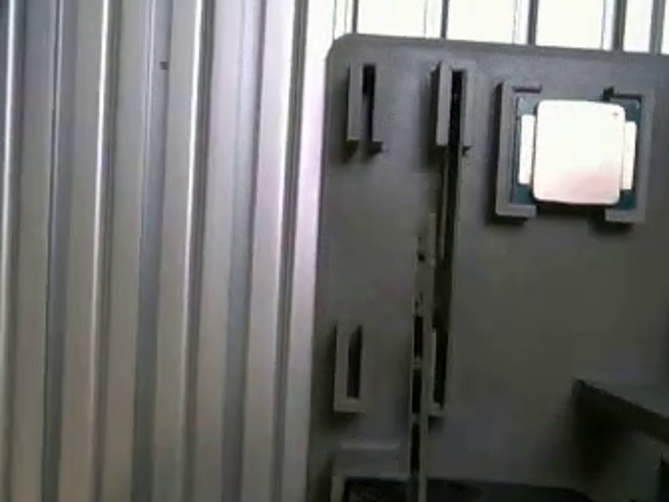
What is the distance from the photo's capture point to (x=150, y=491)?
33.9 centimetres

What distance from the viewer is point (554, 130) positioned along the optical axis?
1.087 ft

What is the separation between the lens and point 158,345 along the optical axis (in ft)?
1.125

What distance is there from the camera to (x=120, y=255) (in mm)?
345

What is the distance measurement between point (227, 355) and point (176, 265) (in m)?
0.045

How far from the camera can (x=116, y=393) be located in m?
0.341

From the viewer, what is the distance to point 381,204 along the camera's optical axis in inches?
13.49

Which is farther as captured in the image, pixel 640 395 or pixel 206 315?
pixel 206 315

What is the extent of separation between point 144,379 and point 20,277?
2.72 inches

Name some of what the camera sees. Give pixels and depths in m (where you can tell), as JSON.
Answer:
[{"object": "grey plastic parts holder", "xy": [508, 351], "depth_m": 0.340}, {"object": "ram", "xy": [421, 393]}, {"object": "square silver processor chip", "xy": [580, 152], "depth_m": 0.331}]

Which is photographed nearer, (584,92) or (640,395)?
(640,395)

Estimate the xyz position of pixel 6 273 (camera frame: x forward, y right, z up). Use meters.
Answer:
(0.345, -0.143, -0.010)

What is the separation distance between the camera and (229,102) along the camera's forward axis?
0.351 meters

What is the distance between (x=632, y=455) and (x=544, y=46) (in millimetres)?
184

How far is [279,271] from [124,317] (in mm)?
71

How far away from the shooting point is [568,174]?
33.1 cm

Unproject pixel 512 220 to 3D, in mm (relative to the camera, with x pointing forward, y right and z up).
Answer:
(343, 77, 13)
